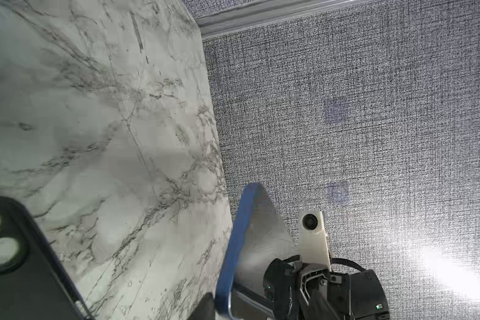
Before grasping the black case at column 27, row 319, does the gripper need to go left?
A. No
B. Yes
B. Yes
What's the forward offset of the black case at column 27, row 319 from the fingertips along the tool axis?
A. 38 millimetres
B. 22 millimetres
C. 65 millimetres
B. 22 millimetres
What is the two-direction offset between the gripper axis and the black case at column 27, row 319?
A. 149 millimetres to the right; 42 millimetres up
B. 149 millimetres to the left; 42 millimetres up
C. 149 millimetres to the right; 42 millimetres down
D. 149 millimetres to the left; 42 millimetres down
D. 149 millimetres to the left; 42 millimetres down
